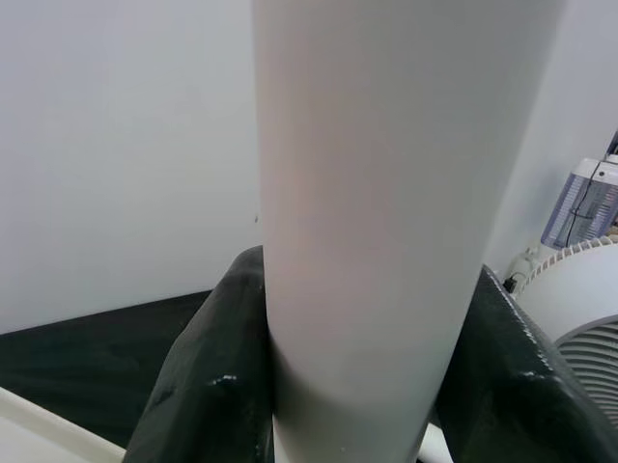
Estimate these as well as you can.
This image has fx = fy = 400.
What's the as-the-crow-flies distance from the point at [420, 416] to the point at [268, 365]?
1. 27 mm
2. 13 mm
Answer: 1.
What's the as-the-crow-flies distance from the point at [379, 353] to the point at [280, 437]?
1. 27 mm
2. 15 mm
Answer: 1.
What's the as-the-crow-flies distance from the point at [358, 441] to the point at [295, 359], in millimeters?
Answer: 18 mm
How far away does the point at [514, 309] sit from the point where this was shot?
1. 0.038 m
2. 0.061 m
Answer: 2.
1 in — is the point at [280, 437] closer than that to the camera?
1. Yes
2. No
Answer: 2.
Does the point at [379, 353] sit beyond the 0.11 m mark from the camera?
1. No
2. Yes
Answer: 1.
